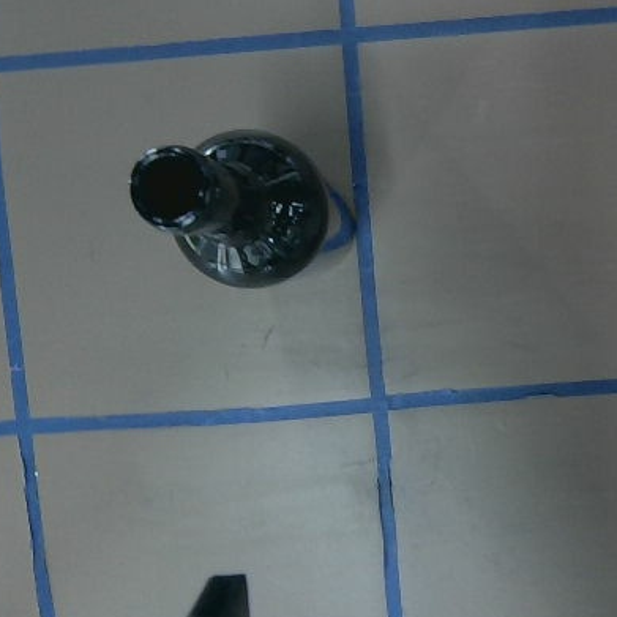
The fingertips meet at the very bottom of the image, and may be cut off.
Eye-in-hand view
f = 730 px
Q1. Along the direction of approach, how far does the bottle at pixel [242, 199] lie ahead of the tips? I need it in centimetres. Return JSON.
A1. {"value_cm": 11.7}

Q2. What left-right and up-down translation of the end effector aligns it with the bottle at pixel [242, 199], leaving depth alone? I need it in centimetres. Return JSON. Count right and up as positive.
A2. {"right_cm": -7.4, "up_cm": 9.3}

